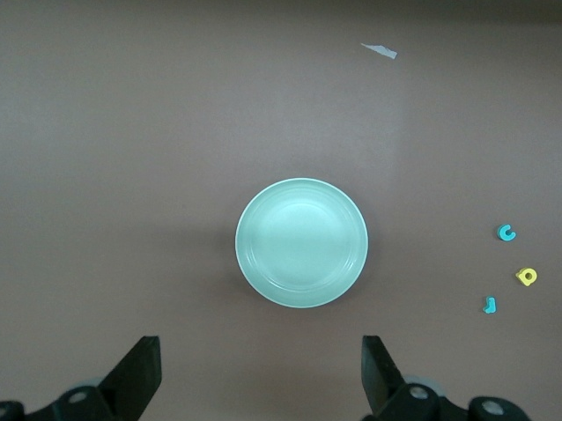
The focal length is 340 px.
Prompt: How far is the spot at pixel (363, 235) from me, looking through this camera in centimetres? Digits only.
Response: 51.1

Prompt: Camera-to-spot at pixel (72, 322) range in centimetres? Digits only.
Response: 56.0

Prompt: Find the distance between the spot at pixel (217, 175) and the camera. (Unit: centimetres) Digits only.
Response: 53.0

